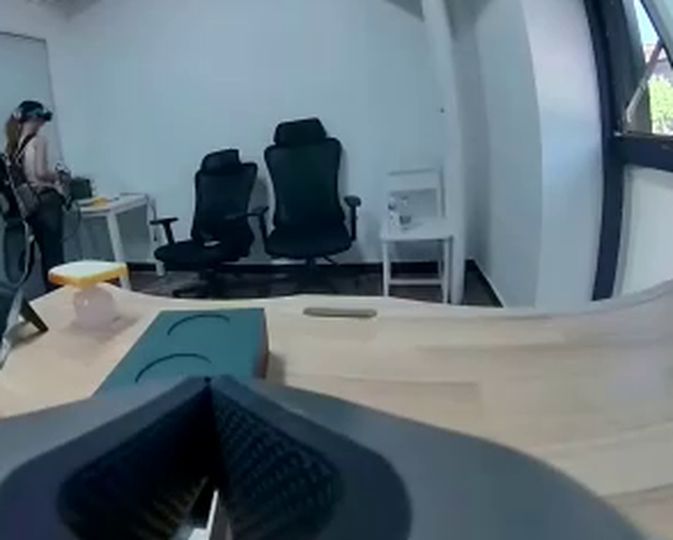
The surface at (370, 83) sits 2.21 metres from the camera.
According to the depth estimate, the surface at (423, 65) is 2.15 metres from the camera.
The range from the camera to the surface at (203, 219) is 2.33 metres.
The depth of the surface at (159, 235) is 2.60 metres.
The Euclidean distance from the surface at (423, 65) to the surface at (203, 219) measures 1.86 metres.
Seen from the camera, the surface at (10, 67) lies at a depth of 1.66 metres.
